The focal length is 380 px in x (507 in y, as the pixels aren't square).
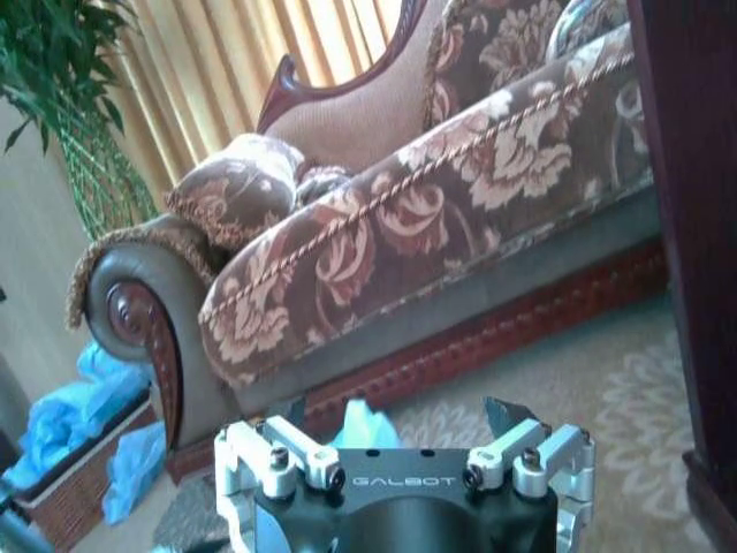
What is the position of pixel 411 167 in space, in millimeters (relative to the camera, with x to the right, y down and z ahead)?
(78, -172, 743)

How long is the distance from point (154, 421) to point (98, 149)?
1.047m

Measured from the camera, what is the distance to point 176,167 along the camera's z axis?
250.8 cm

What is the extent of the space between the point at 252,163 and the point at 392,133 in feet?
2.109

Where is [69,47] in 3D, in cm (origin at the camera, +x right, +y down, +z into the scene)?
(-132.8, -77.5, 163.1)

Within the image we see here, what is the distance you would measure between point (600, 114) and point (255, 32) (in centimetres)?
215.0

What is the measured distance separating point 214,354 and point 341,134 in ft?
3.122

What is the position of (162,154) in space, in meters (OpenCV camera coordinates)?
(-1.375, -0.632, 2.443)

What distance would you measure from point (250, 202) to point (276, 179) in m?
0.122

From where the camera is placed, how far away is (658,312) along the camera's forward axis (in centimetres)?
84.7

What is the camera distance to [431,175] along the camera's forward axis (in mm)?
722

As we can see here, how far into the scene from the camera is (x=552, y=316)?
81.6 cm

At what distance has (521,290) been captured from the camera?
826 mm

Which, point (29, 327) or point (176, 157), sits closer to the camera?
point (29, 327)

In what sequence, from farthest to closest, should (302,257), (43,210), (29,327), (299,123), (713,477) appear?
(43,210) > (29,327) > (299,123) > (302,257) > (713,477)

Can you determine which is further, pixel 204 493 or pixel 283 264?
pixel 204 493

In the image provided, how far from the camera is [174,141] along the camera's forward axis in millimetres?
2506

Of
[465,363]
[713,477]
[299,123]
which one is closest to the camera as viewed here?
[713,477]

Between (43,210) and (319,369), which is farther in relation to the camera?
(43,210)

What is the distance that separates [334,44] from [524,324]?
187.3cm

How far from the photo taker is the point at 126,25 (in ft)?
6.659

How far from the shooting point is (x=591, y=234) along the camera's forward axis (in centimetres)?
77.6

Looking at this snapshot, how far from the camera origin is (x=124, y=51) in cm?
227.9
